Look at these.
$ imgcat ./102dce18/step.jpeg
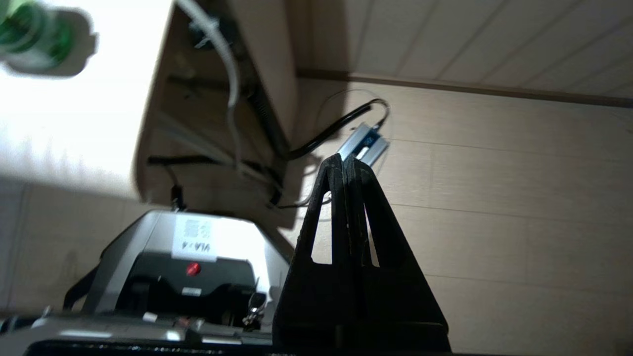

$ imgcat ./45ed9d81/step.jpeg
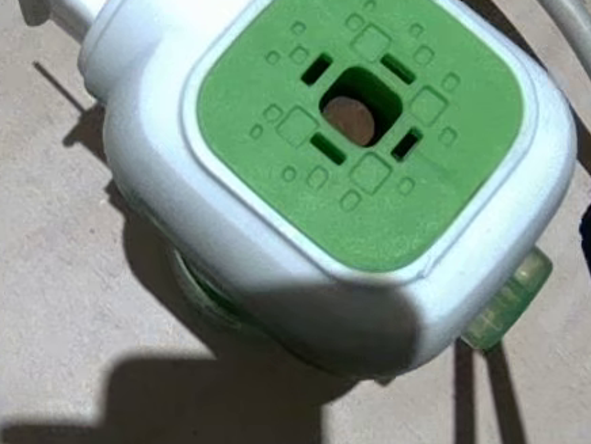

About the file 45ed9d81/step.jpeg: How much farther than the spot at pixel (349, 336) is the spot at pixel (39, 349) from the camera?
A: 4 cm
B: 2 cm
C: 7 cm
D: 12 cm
C
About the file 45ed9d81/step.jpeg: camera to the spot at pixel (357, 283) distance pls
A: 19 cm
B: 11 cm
B
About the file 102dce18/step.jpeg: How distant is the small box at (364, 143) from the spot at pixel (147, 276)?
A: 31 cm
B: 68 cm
B
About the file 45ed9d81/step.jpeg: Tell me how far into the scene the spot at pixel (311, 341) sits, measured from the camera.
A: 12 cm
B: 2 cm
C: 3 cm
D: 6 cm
A
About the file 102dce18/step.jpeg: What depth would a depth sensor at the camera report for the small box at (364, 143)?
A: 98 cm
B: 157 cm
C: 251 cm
A
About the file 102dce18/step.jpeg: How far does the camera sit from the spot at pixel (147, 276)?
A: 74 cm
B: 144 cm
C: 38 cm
A
